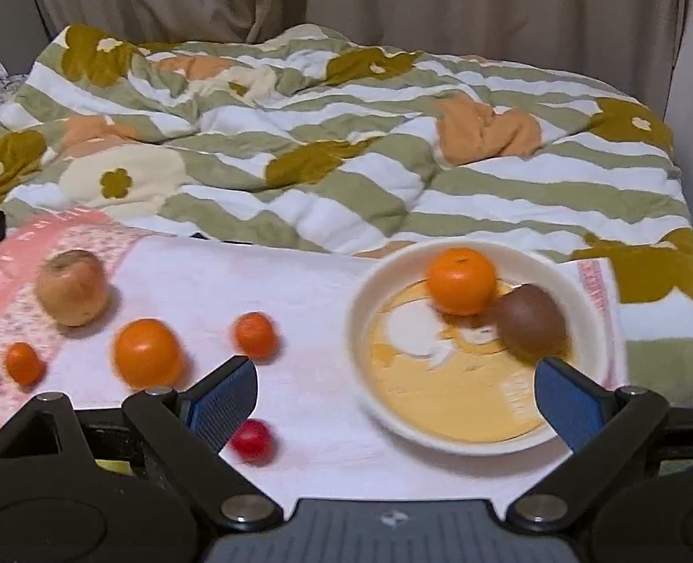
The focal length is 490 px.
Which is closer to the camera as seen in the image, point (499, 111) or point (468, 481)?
point (468, 481)

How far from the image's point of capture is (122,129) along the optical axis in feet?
3.331

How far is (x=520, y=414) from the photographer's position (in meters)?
0.336

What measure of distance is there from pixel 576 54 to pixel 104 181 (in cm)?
132.8

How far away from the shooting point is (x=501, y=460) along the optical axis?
1.048 feet

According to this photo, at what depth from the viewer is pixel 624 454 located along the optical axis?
67mm

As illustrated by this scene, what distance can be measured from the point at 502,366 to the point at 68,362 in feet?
1.227

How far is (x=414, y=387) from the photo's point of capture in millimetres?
364

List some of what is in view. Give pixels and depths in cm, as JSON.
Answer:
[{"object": "brown kiwi", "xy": [531, 328], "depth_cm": 35.2}, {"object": "cream bowl", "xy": [379, 301], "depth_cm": 41.2}, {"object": "rumpled green-striped floral blanket", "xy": [318, 154], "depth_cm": 87.8}, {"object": "pale apple", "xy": [72, 287], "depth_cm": 39.4}, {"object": "pink-white cloth", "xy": [305, 295], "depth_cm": 44.3}]

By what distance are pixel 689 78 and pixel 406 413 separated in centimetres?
119.6

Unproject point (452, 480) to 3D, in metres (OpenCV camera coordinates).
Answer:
(0.069, 0.136, 0.314)

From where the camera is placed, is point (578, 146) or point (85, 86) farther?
point (85, 86)

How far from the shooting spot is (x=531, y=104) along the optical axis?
103.6cm

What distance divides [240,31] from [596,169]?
1160mm

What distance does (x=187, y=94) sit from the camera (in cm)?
111.7

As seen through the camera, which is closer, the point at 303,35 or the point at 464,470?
the point at 464,470

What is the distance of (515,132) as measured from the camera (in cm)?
91.7

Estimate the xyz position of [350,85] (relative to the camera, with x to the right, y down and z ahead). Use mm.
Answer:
(5, -470, 1142)
